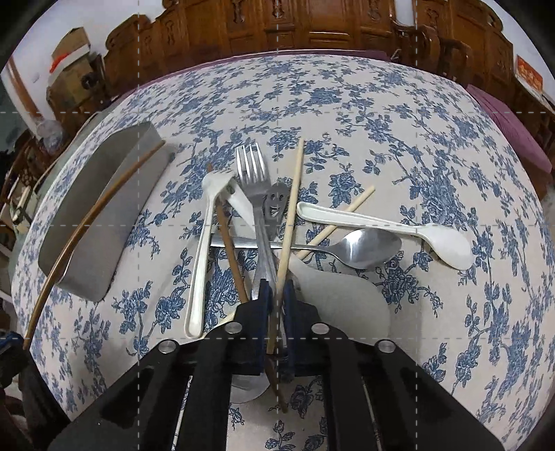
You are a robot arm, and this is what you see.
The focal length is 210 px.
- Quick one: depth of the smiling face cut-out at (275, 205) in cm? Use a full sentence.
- The camera is separated from the smiling face cut-out at (275, 205) by 16.7 cm.
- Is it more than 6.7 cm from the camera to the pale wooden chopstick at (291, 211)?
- Yes.
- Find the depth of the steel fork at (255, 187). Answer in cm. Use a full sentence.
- In camera coordinates, the steel fork at (255, 187) has a depth of 18.3 cm.
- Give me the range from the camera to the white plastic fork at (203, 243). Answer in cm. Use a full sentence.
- From the viewpoint of this photo, the white plastic fork at (203, 243) is 15.0 cm away.
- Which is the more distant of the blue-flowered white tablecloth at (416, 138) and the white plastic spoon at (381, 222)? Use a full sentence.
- As for the blue-flowered white tablecloth at (416, 138) and the white plastic spoon at (381, 222), the farther away is the blue-flowered white tablecloth.
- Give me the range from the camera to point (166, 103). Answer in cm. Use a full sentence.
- Point (166, 103) is at a depth of 35.4 cm.
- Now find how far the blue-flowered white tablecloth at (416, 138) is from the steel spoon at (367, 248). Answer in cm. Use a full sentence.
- A straight line from the steel spoon at (367, 248) to the blue-flowered white tablecloth at (416, 138) would be 17.1 cm long.
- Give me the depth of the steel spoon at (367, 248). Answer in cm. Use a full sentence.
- The camera depth at the steel spoon at (367, 248) is 12.9 cm.
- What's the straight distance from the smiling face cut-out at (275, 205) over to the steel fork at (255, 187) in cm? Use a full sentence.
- In the real scene, the smiling face cut-out at (275, 205) and the steel fork at (255, 187) are separated by 3.0 cm, point to point.
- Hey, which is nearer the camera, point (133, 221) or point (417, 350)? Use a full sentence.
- Looking at point (133, 221) and point (417, 350), the camera sits closer to point (417, 350).
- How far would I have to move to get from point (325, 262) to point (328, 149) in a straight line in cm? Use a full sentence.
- Going straight from point (325, 262) to point (328, 149) covers 11.8 cm.
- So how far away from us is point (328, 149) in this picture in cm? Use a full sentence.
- The z-distance from the camera to point (328, 149) is 19.6 cm.
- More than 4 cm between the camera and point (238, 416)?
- Yes.
